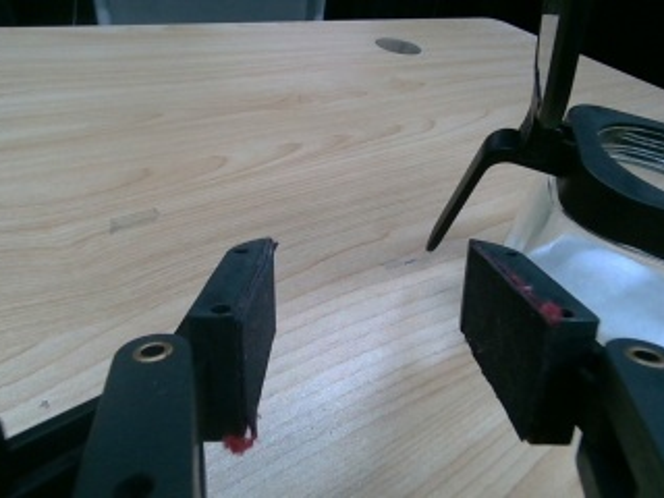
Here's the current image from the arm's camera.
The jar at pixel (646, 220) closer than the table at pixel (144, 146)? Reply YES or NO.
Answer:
YES
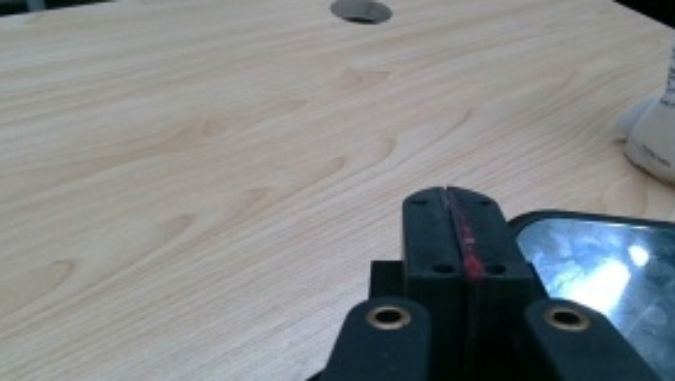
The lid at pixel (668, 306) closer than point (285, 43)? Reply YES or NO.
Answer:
YES
